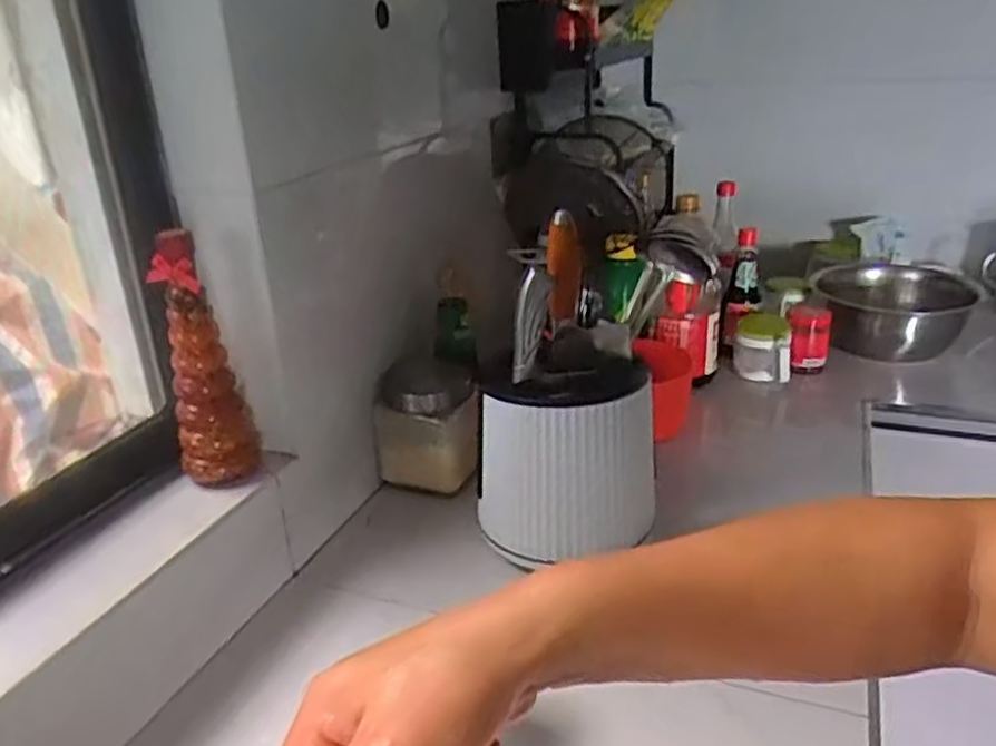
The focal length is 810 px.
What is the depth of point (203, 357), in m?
0.729
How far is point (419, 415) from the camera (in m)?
0.927
